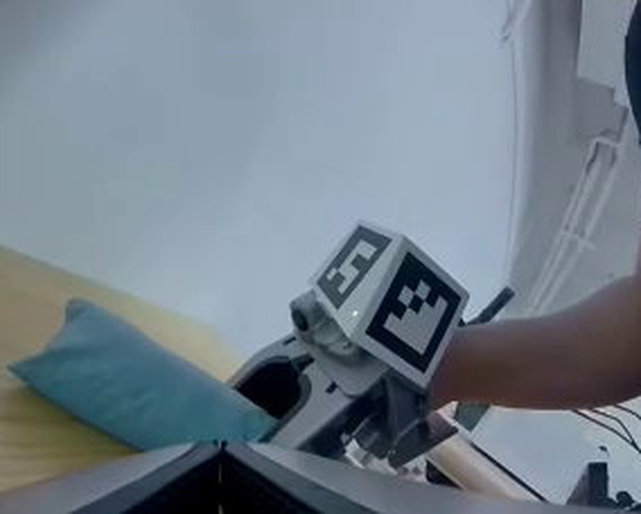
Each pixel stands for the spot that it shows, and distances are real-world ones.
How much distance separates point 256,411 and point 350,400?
66mm

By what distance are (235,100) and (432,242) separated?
1044mm

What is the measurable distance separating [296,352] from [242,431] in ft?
0.25

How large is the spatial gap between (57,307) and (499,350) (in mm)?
397

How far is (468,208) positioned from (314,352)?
4.863ft

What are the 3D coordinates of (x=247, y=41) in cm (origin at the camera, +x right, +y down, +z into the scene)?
(-8.8, -30.7, 43.2)

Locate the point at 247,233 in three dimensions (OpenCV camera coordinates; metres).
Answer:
(-0.125, -0.042, 0.584)

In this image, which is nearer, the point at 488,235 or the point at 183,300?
the point at 183,300

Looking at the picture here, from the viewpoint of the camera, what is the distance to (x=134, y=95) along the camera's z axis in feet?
1.12

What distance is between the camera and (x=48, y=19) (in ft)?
0.76

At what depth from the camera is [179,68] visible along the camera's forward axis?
374 mm

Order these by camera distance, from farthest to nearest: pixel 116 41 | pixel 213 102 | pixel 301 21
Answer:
pixel 301 21 → pixel 213 102 → pixel 116 41

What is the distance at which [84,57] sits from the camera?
27.9 centimetres

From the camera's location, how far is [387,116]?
0.77m

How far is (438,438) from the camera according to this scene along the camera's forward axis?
0.25 m

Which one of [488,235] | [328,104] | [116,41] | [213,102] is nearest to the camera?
[116,41]

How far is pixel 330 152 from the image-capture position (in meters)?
0.67

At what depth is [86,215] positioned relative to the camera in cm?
35.3

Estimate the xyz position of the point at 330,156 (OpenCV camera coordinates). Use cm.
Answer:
(2.4, -19.6, 67.1)

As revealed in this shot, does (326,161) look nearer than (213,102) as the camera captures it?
No

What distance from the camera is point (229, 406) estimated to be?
200 mm

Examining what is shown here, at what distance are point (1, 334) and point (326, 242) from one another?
0.66 m

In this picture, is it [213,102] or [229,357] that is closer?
[213,102]
